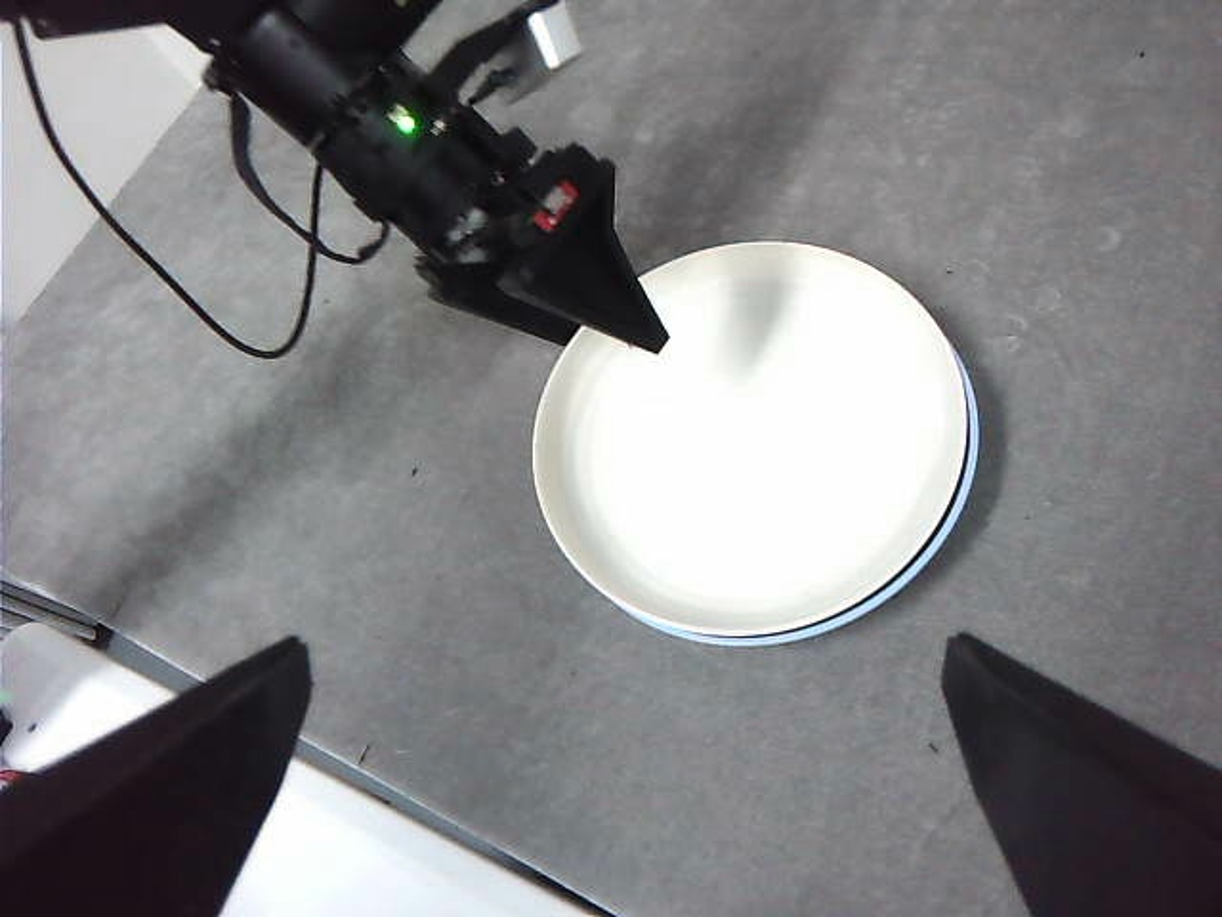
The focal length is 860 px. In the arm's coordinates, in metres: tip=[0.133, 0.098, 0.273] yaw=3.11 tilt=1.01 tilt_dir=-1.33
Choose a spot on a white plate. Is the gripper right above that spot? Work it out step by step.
White plate: pixel (755, 430)
Spot straight below the gripper: (898, 888)
Offset right in the picture ≈ -0.034 m
Offset up in the picture ≈ 0.206 m
Picture right, in the arm's axes = (cos(yaw), sin(yaw)) = (cos(3.11), sin(3.11)) = (-1.000, 0.032)
Picture up, in the arm's axes = (-sin(yaw), cos(yaw)) = (-0.032, -1.000)
Move = offset right * picture right + offset up * picture up = -0.034 * (-1.000, 0.032) + 0.206 * (-0.032, -1.000) = (0.027, -0.207) m
Goal = tip + move = (0.133, 0.098) + (0.027, -0.207) = (0.160, -0.109) m
Distance to move = sqrt(0.027^2 + (-0.207)^2) = 0.209 m
Lined up (within 0.02 m)? 0.209 >= 0.02, so no
